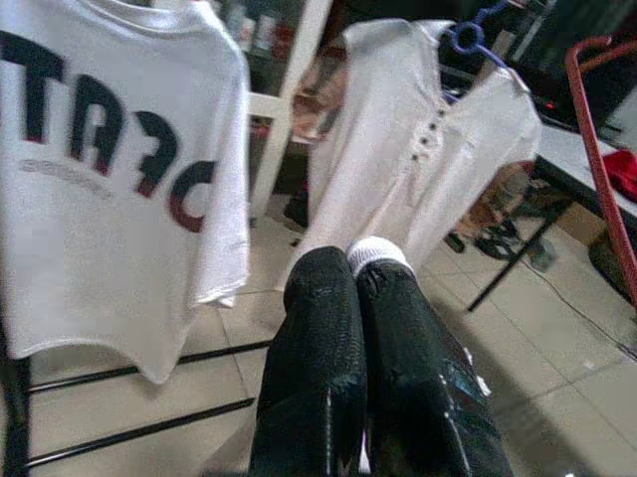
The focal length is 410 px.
please estimate depth for the spot at (x=441, y=101)
No need to be exact. Say it as you would aloud.

sixty-three centimetres

Is it more than 40 centimetres from the camera to the spot at (x=27, y=441)? Reply YES or NO.

YES

40 centimetres: is the spot at (x=187, y=406) farther than that from the camera? Reply YES or NO.

YES

